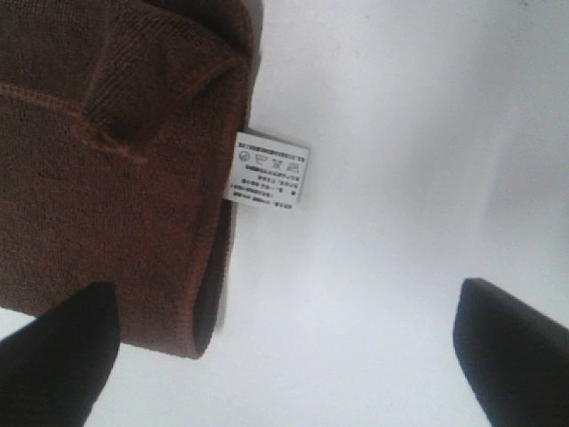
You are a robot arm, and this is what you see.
(1) Give the end-effector-frame move to the small white printed label, all three parts.
A. 0 cm to the left, 3 cm down, 5 cm forward
B. 0 cm to the left, 3 cm up, 5 cm forward
Solution: B
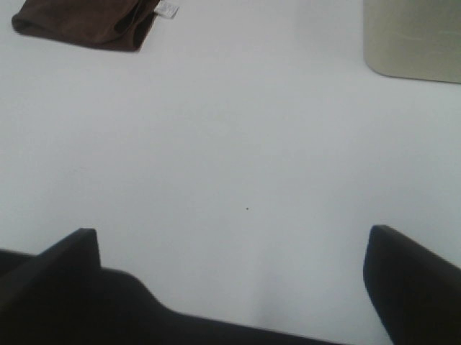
(2) Give the end-effector-frame move to the towel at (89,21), all three parts.
A. 17 cm to the right, 7 cm down, 40 cm forward
B. 17 cm to the right, 7 cm up, 40 cm forward
C. 17 cm to the left, 7 cm down, 40 cm forward
D. 17 cm to the left, 7 cm up, 40 cm forward
Solution: D
